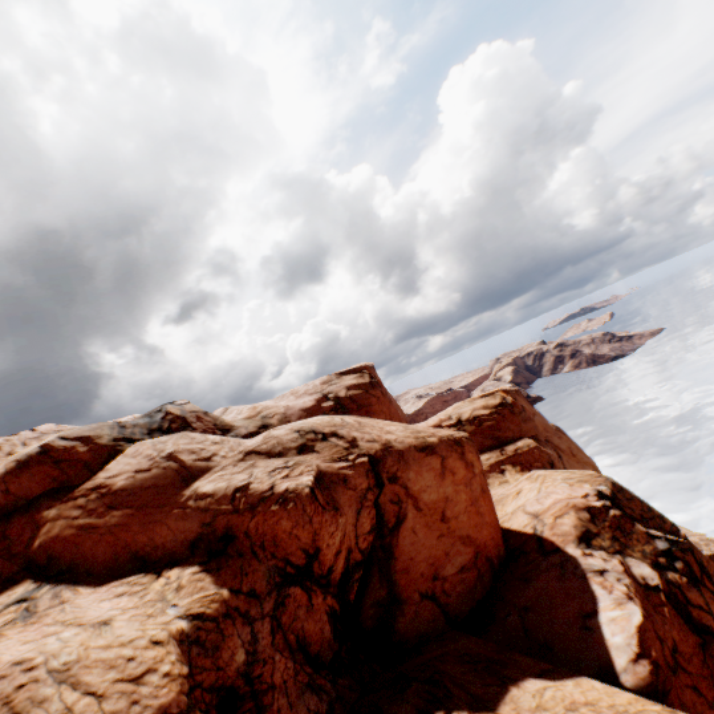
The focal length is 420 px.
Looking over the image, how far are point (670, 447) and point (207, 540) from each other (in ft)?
216

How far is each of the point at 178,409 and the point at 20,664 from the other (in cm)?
1690

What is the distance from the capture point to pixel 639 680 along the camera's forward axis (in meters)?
15.5

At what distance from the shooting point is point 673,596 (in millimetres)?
19368

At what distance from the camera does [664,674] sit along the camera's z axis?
51.6 ft

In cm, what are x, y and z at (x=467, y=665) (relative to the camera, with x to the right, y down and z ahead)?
(408, 1155, 1543)

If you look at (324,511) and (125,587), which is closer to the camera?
(125,587)

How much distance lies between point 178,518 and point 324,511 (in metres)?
6.38

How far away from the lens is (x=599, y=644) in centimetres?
1715

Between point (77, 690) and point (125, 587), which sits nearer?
point (77, 690)

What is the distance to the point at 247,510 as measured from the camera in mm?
17844

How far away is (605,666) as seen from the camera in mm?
16430

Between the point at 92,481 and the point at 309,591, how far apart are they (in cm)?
1176

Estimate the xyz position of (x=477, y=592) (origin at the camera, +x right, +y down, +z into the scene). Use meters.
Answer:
(6.34, 12.69, 22.36)

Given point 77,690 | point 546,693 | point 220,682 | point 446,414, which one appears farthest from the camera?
point 446,414

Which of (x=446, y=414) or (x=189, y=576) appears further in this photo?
(x=446, y=414)

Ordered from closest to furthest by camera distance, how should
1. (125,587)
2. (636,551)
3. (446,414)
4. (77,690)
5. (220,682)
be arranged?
(77,690) → (220,682) → (125,587) → (636,551) → (446,414)

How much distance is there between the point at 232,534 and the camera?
1757 centimetres

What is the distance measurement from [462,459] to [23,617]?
21.3 meters

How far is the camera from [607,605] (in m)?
18.2

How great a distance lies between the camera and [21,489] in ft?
63.2

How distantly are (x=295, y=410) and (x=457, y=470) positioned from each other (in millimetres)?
11235

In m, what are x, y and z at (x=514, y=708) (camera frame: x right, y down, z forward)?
(5.04, 11.41, 13.41)
